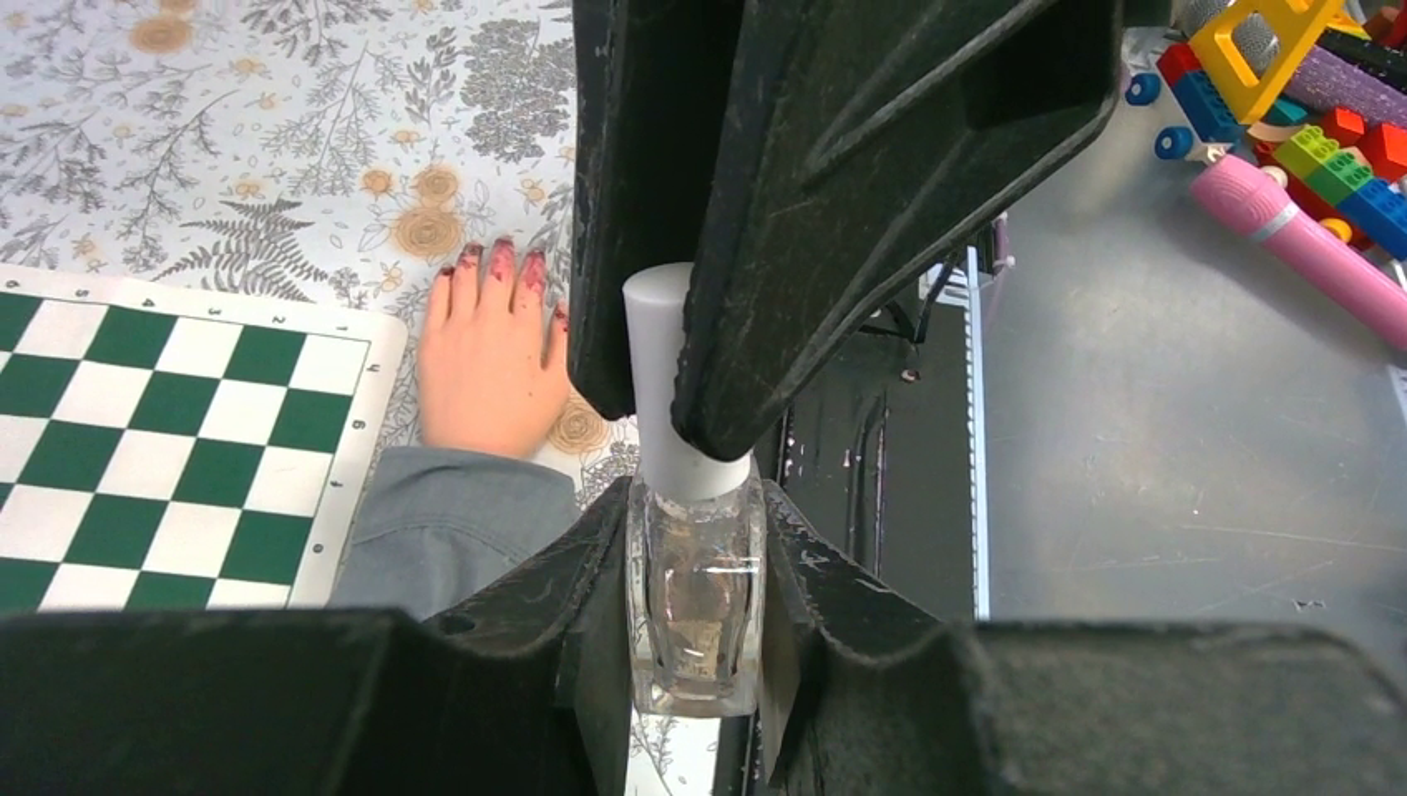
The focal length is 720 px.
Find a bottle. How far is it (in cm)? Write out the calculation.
Pixel: (696, 518)
Edge pixels: (631, 491), (761, 490)
Apparent size = sqrt((761 - 631)^2 + (491 - 490)^2) = 130 px
Physical size ≈ 2.1 cm
Depth = focal length * physical size / apparent size = 720 * 2.1 / 130 = 11.6 cm
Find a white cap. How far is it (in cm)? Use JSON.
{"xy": [686, 476], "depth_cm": 10.5}
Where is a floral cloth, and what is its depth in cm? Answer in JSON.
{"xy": [271, 148], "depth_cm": 48.6}
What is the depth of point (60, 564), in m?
0.35
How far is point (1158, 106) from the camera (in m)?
0.64
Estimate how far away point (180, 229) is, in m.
0.45
